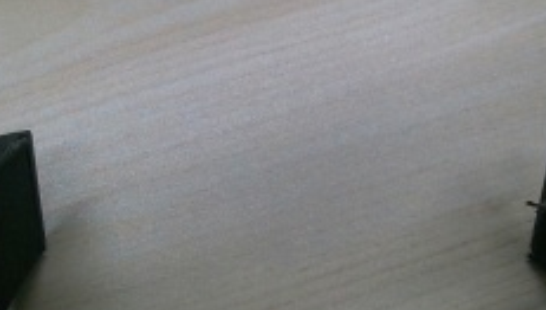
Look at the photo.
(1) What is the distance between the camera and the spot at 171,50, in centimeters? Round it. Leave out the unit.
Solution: 12
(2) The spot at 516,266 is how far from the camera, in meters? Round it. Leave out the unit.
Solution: 0.10
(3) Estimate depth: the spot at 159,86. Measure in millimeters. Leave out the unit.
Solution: 115
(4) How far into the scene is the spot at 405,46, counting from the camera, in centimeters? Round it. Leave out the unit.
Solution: 12
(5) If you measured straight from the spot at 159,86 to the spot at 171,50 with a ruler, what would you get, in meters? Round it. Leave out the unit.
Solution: 0.01
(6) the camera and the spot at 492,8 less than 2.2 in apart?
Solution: no
